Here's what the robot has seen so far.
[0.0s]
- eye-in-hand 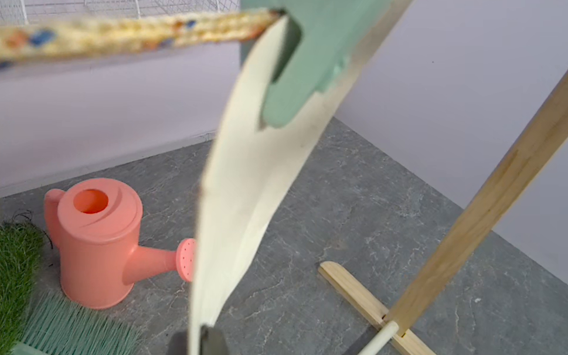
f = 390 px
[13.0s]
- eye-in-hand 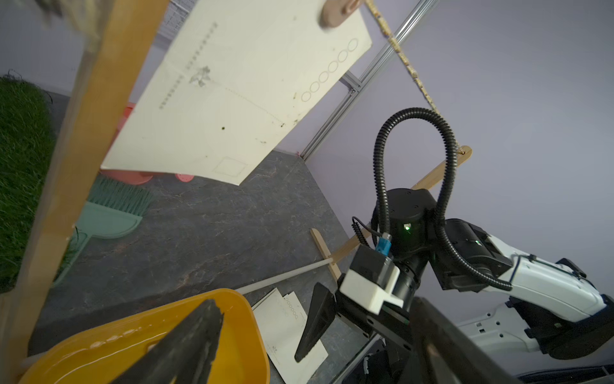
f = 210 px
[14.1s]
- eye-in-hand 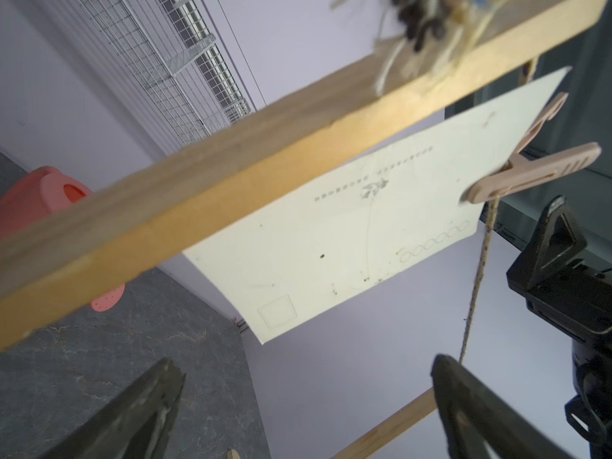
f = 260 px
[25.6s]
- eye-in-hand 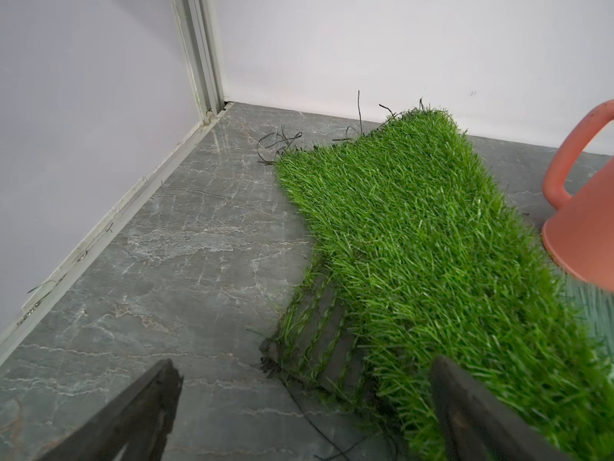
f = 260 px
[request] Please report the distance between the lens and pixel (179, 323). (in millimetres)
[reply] 181 millimetres
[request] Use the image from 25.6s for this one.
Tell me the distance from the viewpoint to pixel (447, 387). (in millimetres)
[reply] 80 millimetres
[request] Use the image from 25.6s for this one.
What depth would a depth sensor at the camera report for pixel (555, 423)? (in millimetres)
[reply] 107 millimetres
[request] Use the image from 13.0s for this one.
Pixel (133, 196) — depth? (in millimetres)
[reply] 413 millimetres
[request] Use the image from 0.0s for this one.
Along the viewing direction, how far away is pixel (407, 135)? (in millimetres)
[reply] 934 millimetres
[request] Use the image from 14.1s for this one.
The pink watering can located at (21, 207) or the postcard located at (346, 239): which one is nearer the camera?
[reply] the postcard
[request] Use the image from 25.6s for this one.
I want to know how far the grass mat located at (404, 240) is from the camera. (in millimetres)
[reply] 178 millimetres
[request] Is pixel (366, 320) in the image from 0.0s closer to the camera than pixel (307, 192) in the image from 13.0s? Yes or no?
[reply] yes
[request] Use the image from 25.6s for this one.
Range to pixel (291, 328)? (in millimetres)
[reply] 179 millimetres
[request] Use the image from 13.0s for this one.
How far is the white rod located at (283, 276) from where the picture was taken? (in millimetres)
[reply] 520 millimetres
